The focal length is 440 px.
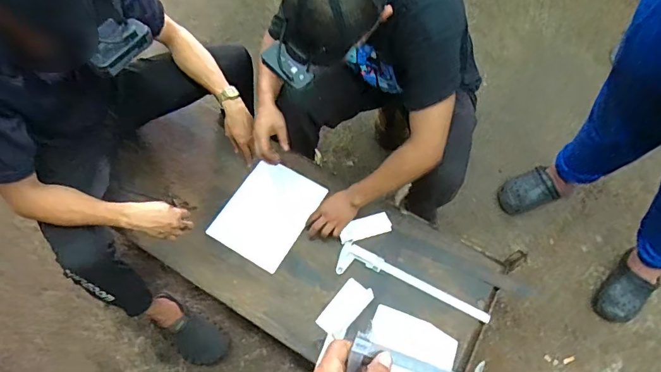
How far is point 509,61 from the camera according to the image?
1.875 metres

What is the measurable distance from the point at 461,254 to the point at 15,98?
1060 mm

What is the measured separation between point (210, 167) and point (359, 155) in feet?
1.899

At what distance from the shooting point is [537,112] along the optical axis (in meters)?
1.750

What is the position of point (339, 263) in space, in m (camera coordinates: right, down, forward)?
(0.024, 0.200, 1.139)

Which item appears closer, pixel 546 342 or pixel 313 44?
pixel 313 44

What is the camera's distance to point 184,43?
3.546ft

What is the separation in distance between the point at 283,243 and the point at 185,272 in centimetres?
26.1

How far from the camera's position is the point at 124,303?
1182mm

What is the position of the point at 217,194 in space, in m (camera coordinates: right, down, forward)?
(-0.325, 0.025, 1.270)

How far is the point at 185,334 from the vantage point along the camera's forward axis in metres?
1.281

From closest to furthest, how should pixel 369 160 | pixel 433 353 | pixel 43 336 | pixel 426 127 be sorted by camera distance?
1. pixel 426 127
2. pixel 433 353
3. pixel 43 336
4. pixel 369 160

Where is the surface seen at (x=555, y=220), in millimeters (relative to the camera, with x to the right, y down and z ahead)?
(781, 120, 1535)

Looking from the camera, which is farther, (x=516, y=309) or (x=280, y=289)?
(x=516, y=309)

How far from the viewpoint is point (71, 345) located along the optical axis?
134.7 cm

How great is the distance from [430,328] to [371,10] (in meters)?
0.746

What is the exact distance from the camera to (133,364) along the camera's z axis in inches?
51.50

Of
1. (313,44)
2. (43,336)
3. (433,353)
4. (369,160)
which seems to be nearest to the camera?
(313,44)

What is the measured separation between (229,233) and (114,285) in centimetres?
33.0

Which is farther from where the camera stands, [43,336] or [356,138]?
[356,138]

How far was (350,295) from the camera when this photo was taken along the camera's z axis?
3.599 feet

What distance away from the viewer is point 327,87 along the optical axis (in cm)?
119.7

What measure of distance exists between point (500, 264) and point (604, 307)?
50.5 centimetres
